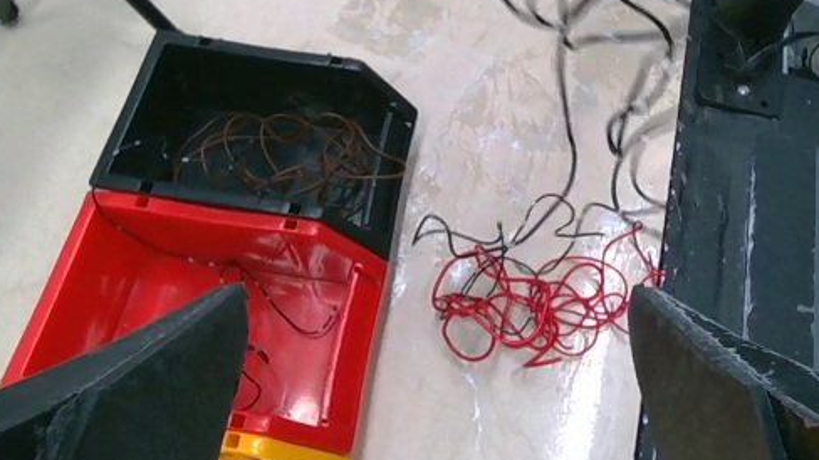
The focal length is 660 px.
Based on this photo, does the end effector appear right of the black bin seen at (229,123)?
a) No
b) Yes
b)
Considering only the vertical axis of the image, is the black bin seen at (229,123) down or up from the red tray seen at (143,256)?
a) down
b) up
b)
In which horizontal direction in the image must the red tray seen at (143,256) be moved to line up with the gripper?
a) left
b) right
b)
